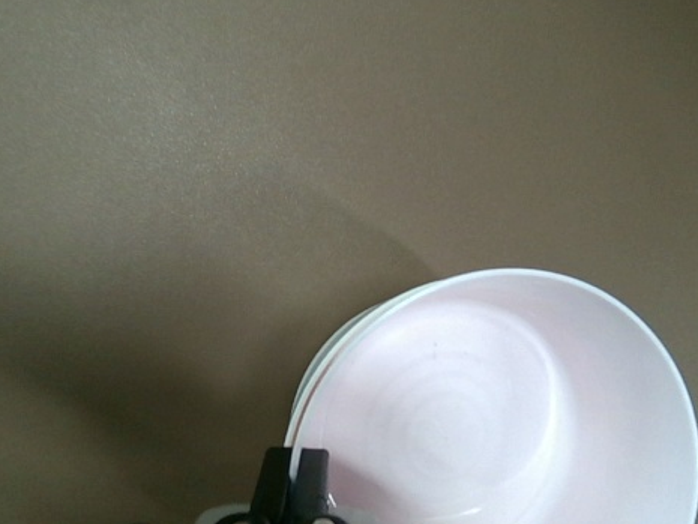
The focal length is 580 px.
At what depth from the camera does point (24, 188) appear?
17.8 centimetres

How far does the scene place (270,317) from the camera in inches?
7.94

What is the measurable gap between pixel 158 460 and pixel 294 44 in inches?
5.86

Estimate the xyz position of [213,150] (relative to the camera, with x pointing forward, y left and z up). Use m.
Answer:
(0.193, 0.045, 0.037)

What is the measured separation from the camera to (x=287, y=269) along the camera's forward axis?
7.96 inches

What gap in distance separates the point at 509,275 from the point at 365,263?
6.0 centimetres

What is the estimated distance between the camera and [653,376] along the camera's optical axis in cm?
17.0

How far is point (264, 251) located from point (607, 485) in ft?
0.438

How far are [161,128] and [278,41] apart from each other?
50 millimetres

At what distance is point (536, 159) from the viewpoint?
8.90 inches

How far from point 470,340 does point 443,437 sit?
35mm

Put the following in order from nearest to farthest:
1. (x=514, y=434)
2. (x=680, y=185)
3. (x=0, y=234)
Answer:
(x=0, y=234) < (x=514, y=434) < (x=680, y=185)

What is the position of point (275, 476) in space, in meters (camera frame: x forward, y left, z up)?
(0.141, 0.018, -0.052)

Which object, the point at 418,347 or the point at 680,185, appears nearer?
the point at 418,347

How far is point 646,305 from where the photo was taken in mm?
244

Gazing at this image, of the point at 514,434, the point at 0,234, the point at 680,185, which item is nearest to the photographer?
the point at 0,234

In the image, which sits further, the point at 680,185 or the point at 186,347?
the point at 680,185

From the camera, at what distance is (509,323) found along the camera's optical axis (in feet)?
0.633

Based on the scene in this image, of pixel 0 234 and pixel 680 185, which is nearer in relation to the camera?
pixel 0 234

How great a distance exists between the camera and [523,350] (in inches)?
7.71

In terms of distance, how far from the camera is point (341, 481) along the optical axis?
191 millimetres

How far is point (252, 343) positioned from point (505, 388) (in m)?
0.087

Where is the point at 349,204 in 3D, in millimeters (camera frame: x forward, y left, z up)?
(207, 0, 20)
